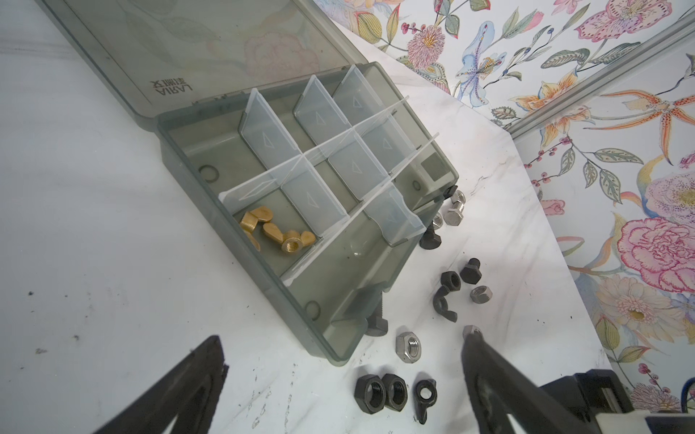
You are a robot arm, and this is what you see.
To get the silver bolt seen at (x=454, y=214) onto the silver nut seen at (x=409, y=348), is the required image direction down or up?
down
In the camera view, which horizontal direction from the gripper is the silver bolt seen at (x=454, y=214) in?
right
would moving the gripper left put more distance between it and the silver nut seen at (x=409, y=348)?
yes
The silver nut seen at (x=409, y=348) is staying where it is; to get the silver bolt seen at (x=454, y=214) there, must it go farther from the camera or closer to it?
closer
